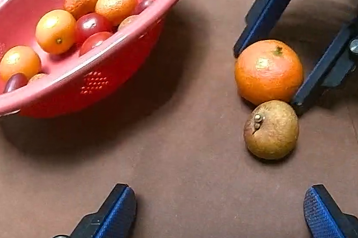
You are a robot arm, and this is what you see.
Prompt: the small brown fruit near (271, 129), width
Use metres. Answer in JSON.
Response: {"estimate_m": 0.026}

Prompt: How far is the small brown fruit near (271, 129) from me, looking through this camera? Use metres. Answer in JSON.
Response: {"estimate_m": 0.119}

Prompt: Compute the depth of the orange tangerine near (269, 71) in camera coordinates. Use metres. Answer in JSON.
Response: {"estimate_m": 0.132}

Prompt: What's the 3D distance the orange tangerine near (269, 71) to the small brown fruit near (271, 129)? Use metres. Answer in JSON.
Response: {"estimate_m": 0.032}

